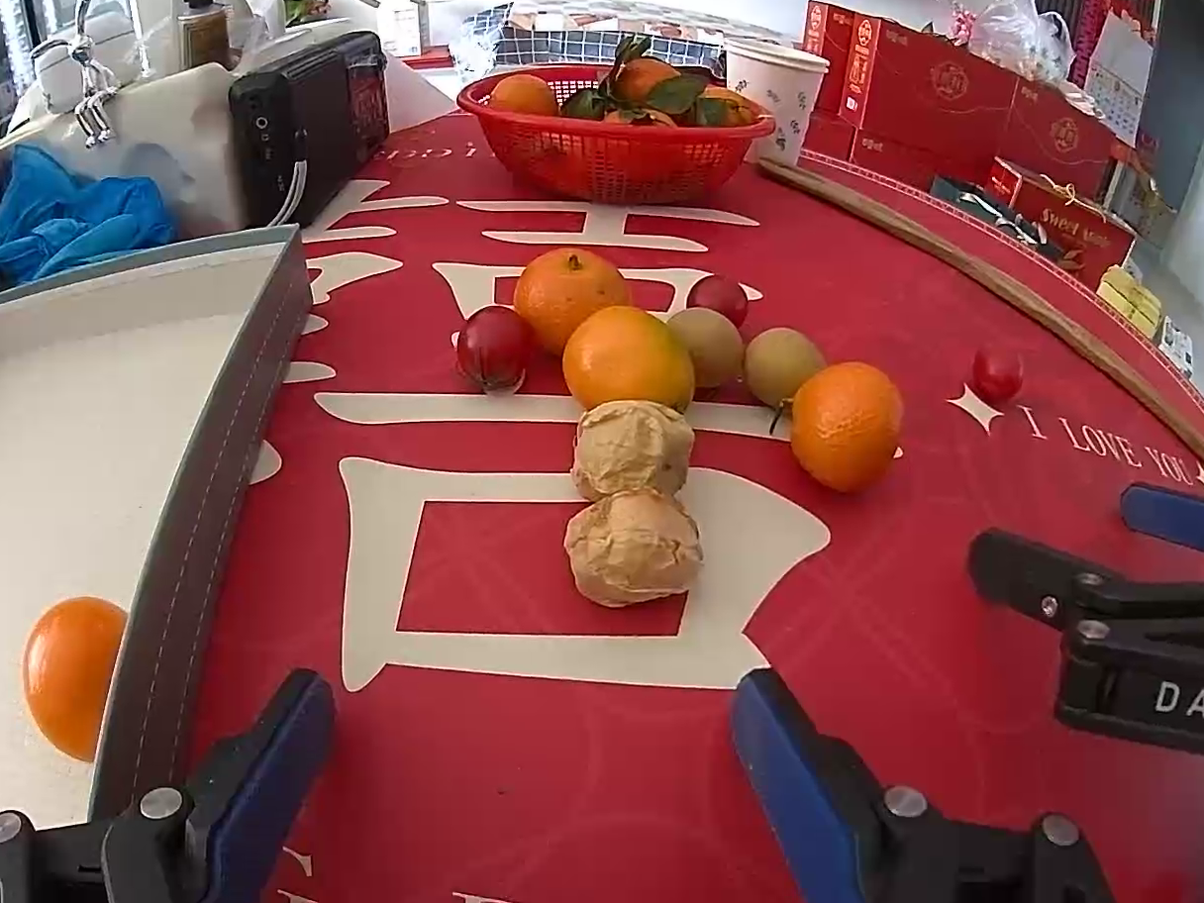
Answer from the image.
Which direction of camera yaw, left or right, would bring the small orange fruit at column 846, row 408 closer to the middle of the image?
Right
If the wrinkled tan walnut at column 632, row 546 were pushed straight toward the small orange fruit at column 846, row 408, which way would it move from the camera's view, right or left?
Right
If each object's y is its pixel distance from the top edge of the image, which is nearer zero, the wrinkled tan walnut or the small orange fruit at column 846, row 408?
The small orange fruit
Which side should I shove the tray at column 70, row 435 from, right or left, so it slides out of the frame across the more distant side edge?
Left
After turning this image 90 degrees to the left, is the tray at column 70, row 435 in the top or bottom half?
Bottom
